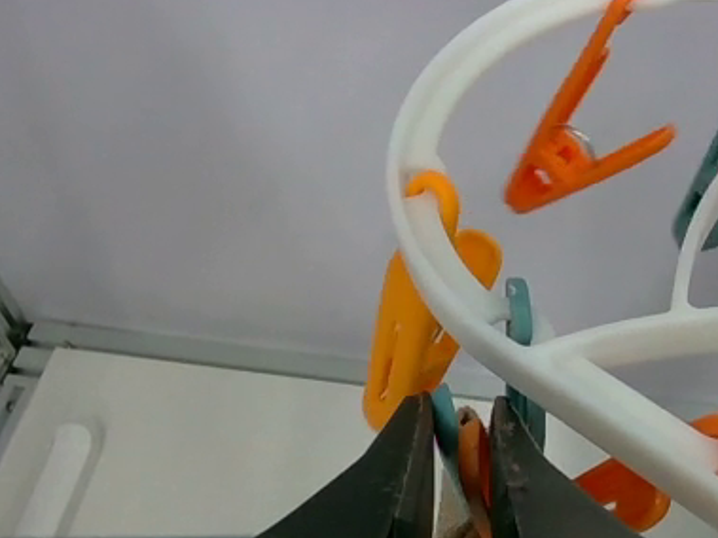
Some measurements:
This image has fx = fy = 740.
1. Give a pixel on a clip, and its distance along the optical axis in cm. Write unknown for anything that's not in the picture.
(474,457), 13.5 cm
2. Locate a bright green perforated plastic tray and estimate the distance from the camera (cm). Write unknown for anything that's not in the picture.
unknown
